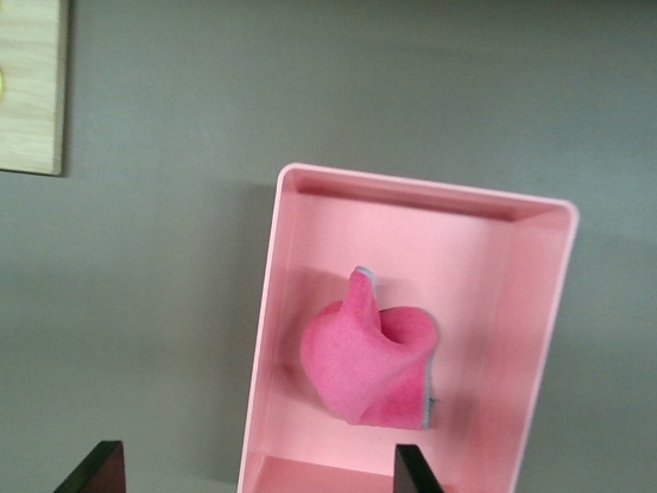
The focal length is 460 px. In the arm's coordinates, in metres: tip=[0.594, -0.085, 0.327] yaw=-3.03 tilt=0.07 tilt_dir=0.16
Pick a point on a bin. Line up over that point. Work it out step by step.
Bin: at (529, 345)
Going straight down, the gripper lands at: (303, 305)
Offset right in the picture ≈ 0.205 m
Offset up in the picture ≈ -0.025 m
Picture right, in the arm's axes = (cos(yaw), sin(yaw)) = (cos(-3.03), sin(-3.03)) = (-0.994, -0.111)
Picture up, in the arm's axes = (-sin(yaw), cos(yaw)) = (0.111, -0.994)
Move = offset right * picture right + offset up * picture up = 0.205 * (-0.994, -0.111) + (-0.025) * (0.111, -0.994) = (-0.207, 0.002) m
Target = tip + move = (0.594, -0.085) + (-0.207, 0.002) = (0.387, -0.083) m
Length of the move = sqrt((-0.207)^2 + 0.002^2) = 0.207 m
Lined up to begin with (within 0.02 m)? 0.207 >= 0.02, so no
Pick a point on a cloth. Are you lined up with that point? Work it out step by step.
Cloth: at (368, 362)
Going straight down, the gripper lands at: (303, 305)
Offset right in the picture ≈ 0.063 m
Offset up in the picture ≈ -0.043 m
Picture right, in the arm's axes = (cos(yaw), sin(yaw)) = (cos(-3.03), sin(-3.03)) = (-0.994, -0.111)
Picture up, in the arm's axes = (-sin(yaw), cos(yaw)) = (0.111, -0.994)
Move = offset right * picture right + offset up * picture up = 0.063 * (-0.994, -0.111) + (-0.043) * (0.111, -0.994) = (-0.067, 0.036) m
Target = tip + move = (0.594, -0.085) + (-0.067, 0.036) = (0.527, -0.049) m
Length of the move = sqrt((-0.067)^2 + 0.036^2) = 0.076 m
Lined up (within 0.02 m)? 0.076 >= 0.02, so no
